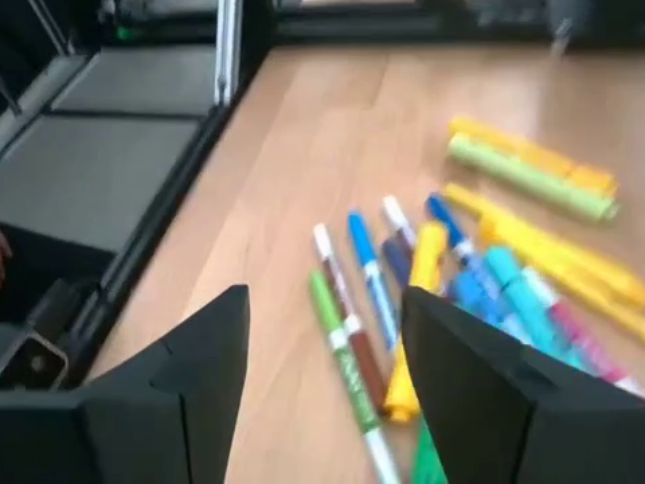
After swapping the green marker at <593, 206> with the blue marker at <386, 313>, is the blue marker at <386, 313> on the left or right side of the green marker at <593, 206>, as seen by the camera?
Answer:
Right
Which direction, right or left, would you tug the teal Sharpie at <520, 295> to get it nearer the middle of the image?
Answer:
Left
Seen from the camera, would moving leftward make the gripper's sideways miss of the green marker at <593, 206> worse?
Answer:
Yes
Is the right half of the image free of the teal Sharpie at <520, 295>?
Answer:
No
